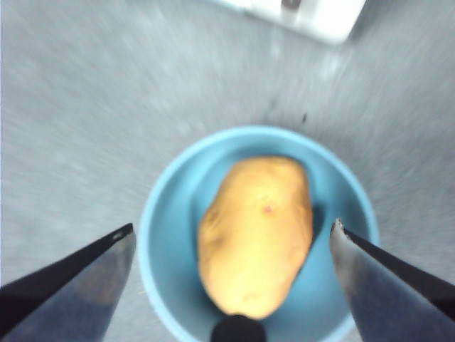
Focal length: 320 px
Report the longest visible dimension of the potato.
3.7 inches
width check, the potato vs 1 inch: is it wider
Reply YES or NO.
YES
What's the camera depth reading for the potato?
6.5 inches
